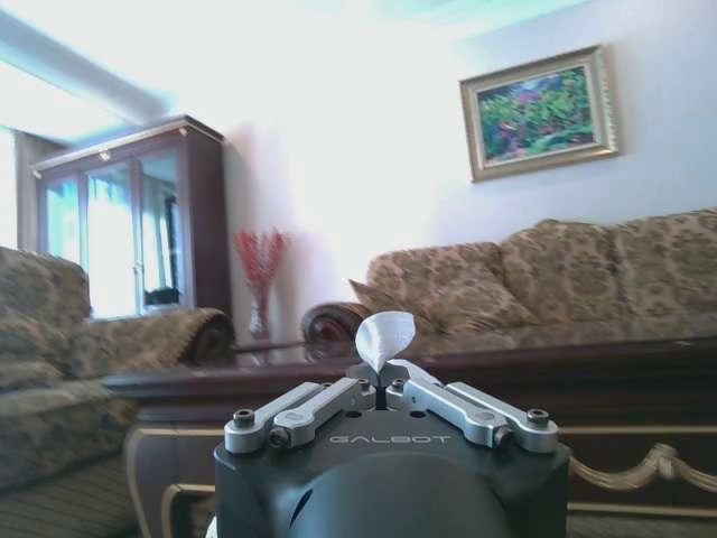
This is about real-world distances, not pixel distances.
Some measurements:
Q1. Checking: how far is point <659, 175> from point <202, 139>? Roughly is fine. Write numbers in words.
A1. Two hundred seventy-nine centimetres.

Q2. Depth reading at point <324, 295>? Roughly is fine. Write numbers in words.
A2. Two hundred eighty-seven centimetres.

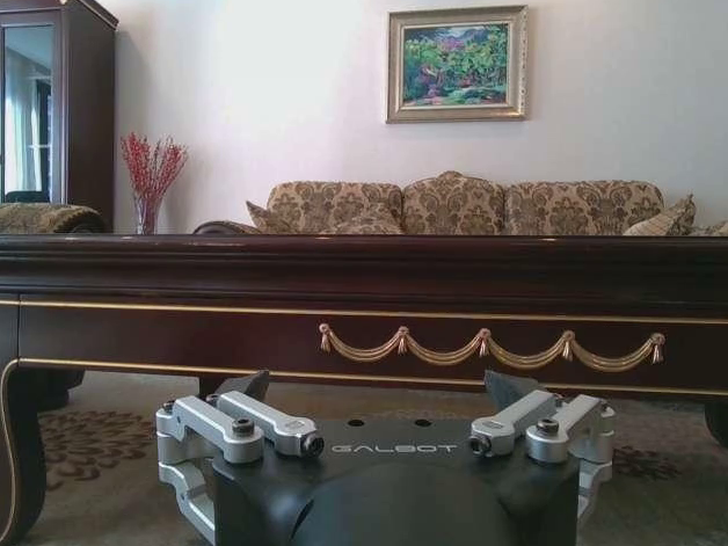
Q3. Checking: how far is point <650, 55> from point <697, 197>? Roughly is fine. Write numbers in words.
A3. Eighty-one centimetres.

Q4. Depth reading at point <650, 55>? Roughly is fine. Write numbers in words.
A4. Two hundred forty-six centimetres.

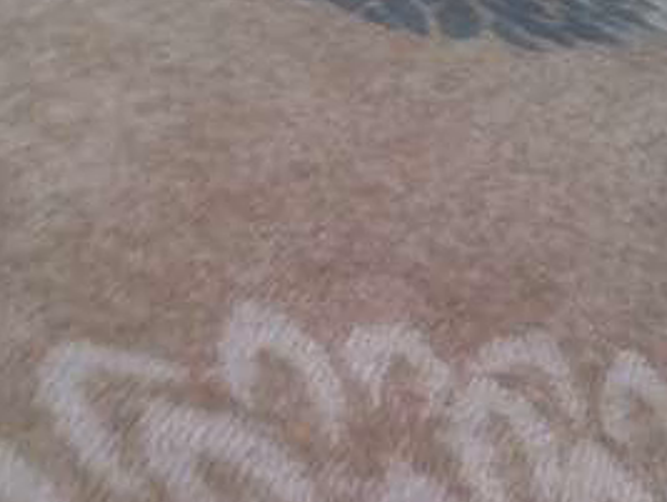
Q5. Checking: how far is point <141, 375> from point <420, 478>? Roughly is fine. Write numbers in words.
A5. Eight centimetres.

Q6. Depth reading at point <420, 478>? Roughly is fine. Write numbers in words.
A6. Twenty-seven centimetres.

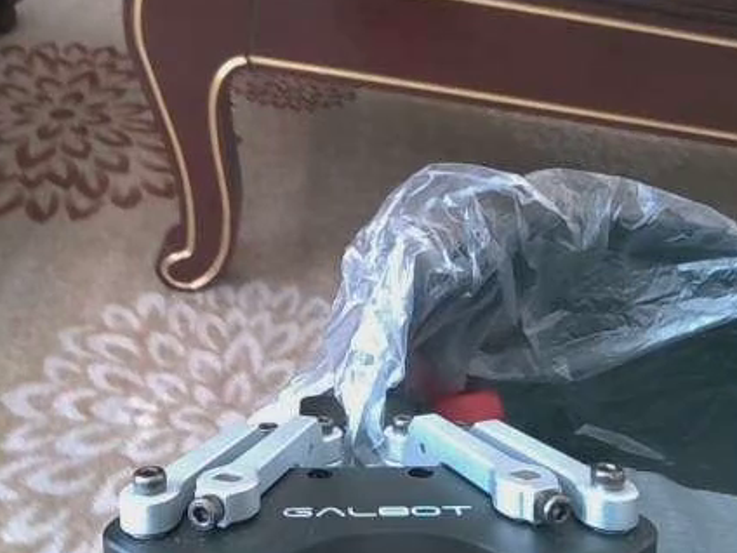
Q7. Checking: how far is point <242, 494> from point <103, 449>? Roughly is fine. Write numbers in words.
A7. Fifty-seven centimetres.

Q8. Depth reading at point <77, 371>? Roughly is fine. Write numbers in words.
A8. Seventy centimetres.

